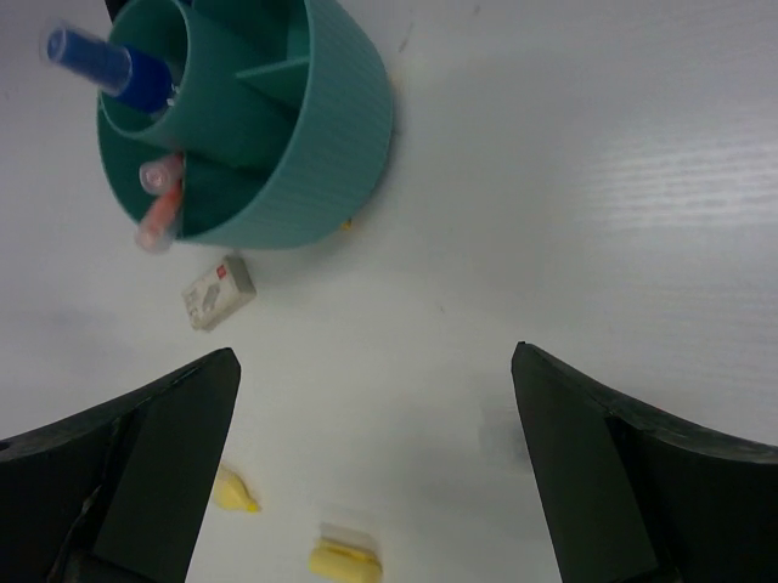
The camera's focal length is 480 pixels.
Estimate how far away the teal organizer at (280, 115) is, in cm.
26.0
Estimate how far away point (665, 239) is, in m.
0.219
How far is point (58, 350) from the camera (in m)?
0.444
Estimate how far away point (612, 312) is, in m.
0.228
